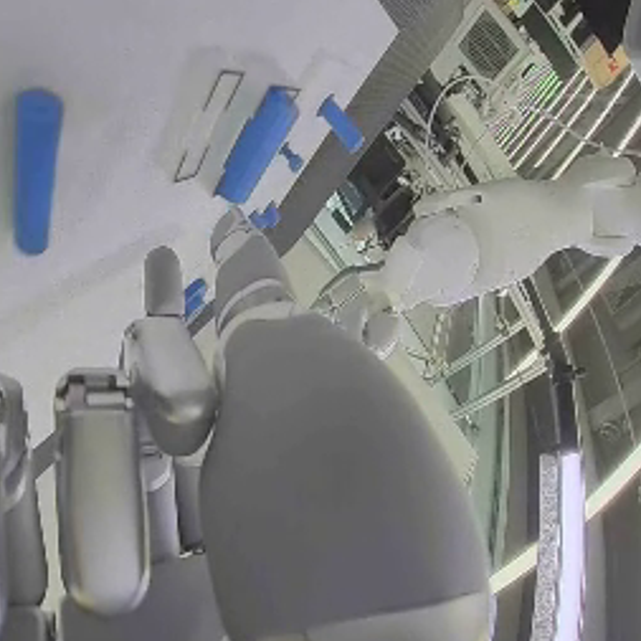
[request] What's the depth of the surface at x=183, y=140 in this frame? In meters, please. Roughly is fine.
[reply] 0.15 m
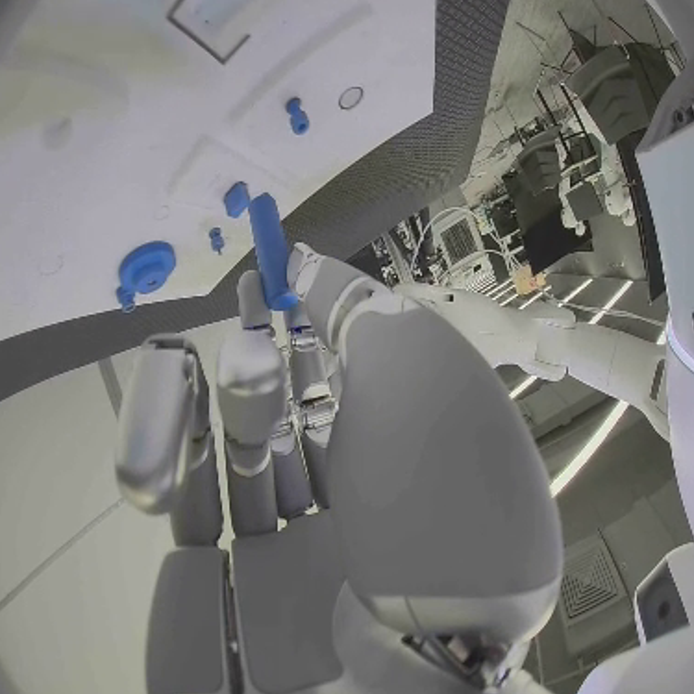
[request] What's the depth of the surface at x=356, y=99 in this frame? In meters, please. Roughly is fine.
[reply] 0.17 m
